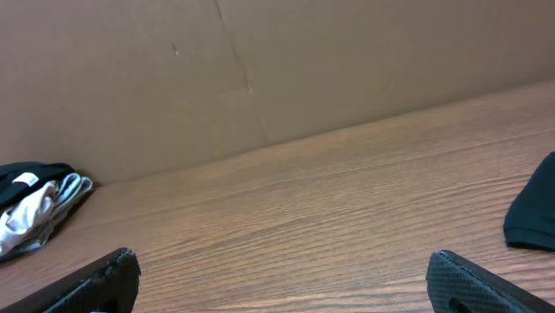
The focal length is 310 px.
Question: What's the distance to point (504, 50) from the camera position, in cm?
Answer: Approx. 54.1 cm.

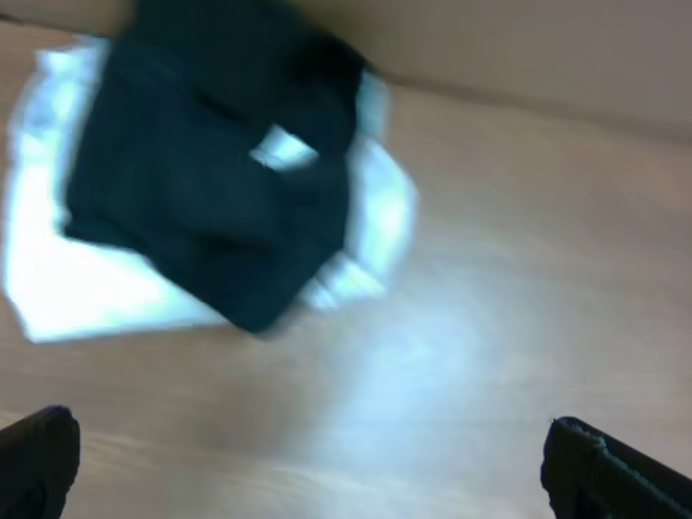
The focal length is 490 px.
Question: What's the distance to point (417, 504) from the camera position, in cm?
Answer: Approx. 41.8 cm.

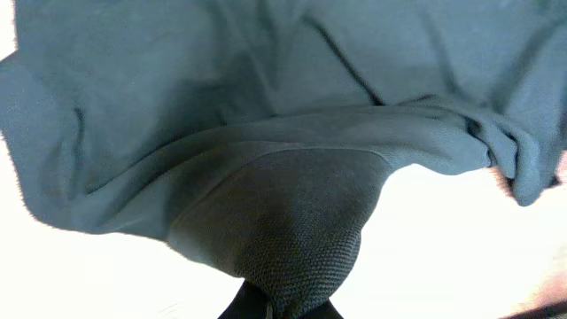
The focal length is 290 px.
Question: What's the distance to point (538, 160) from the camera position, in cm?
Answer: Approx. 31.8 cm.

